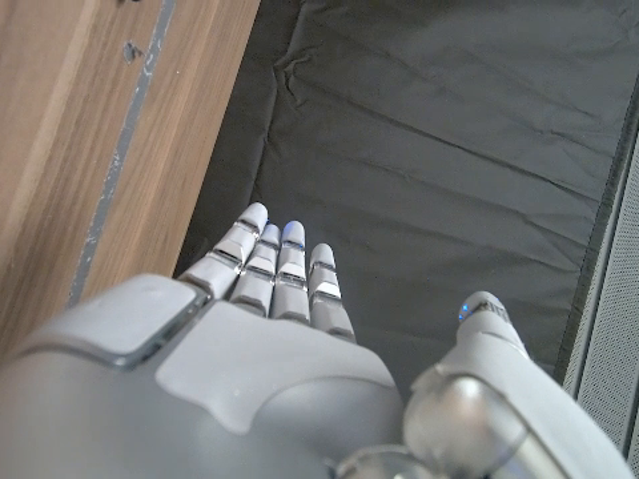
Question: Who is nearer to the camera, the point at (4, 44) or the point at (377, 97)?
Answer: the point at (4, 44)

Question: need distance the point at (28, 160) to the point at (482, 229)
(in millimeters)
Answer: 679 mm

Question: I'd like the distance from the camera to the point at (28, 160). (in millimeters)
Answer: 170 mm

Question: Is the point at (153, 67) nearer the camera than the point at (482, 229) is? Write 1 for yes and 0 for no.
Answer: 1

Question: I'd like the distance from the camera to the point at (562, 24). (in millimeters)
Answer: 646 mm

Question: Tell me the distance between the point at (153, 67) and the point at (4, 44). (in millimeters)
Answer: 140 mm

